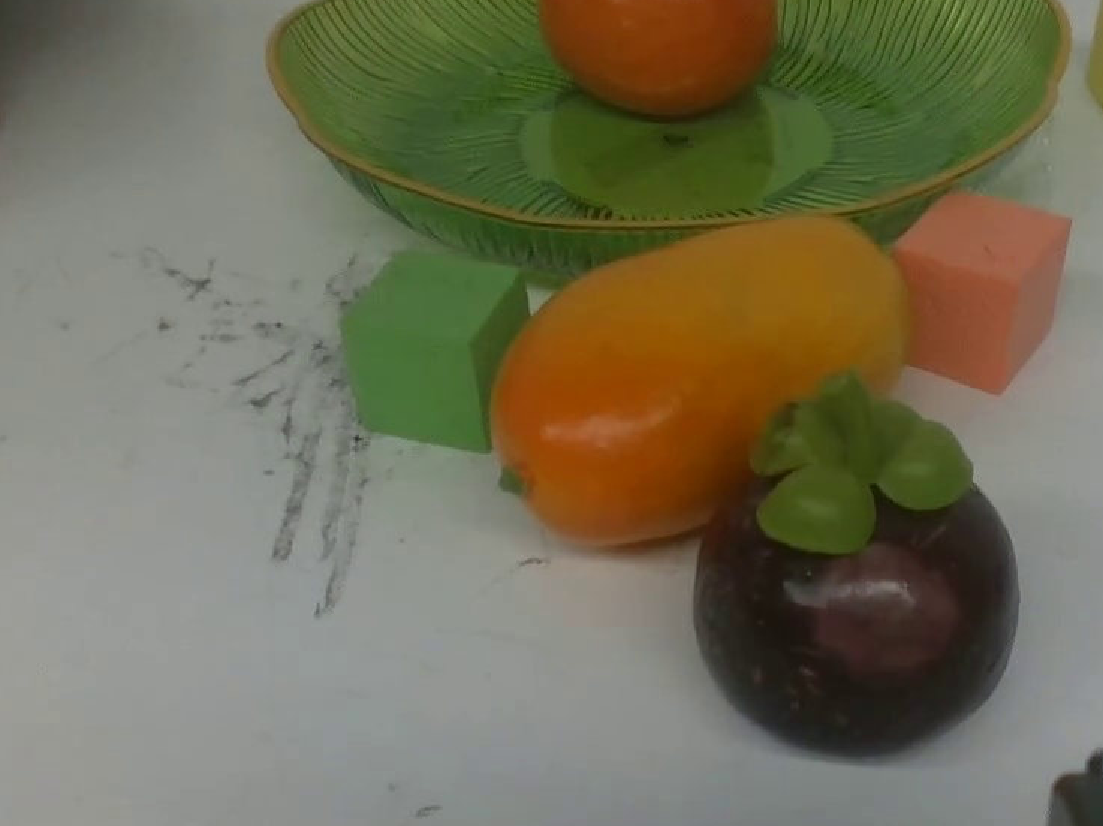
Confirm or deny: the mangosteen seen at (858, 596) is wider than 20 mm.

Yes

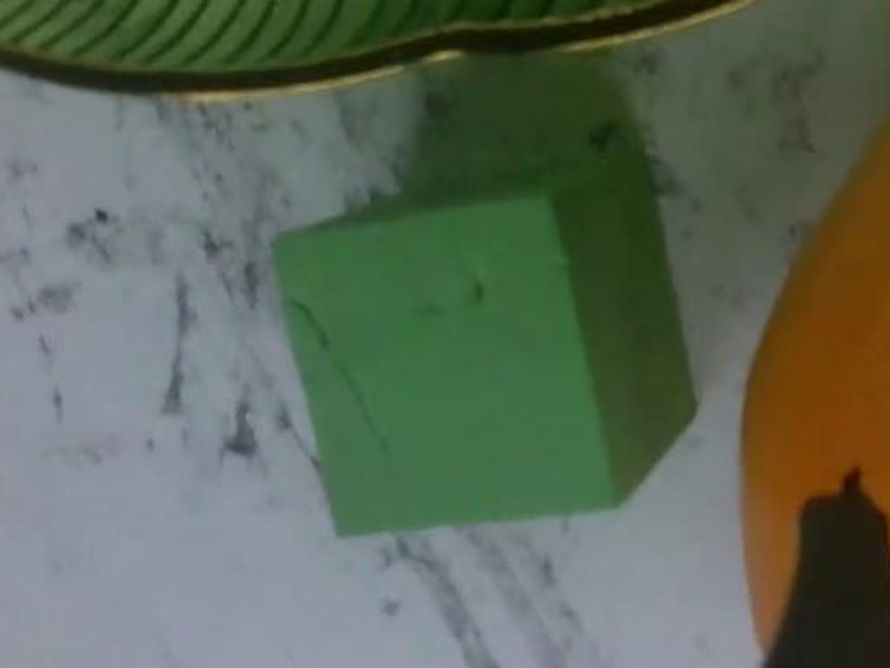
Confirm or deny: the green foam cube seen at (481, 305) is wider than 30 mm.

Yes

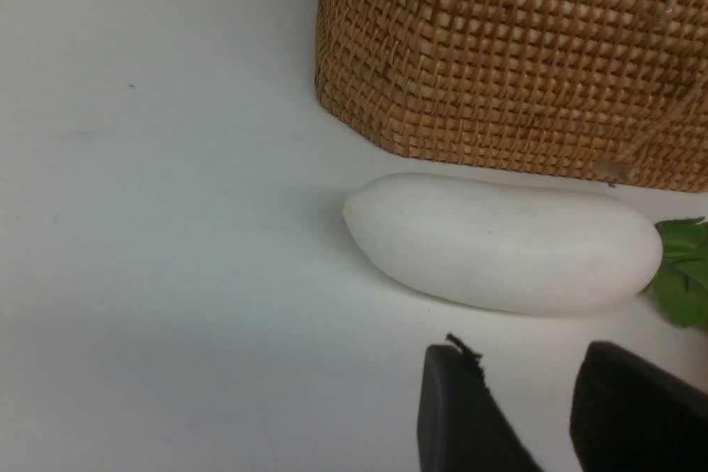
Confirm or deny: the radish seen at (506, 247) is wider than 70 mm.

No

